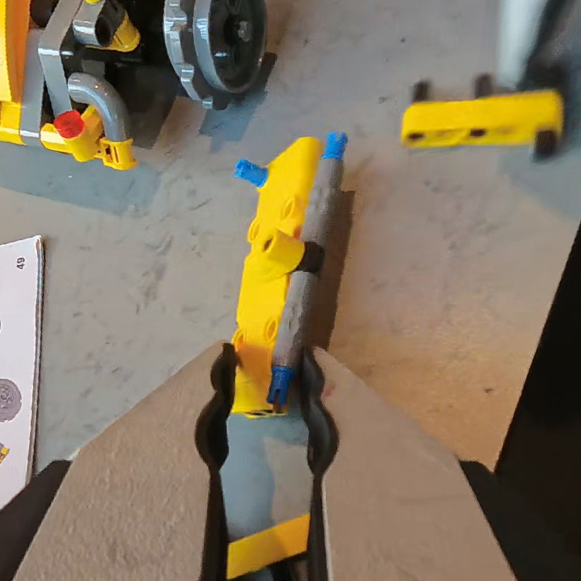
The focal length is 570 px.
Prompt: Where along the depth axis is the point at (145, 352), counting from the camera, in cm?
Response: 16.9 cm

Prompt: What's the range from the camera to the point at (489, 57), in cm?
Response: 17.6 cm

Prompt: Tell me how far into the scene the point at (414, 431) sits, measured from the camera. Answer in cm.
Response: 9.9 cm

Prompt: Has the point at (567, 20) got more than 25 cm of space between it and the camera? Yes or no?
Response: no

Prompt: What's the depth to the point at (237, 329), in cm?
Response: 16.4 cm

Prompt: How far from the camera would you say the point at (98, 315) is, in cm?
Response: 17.9 cm

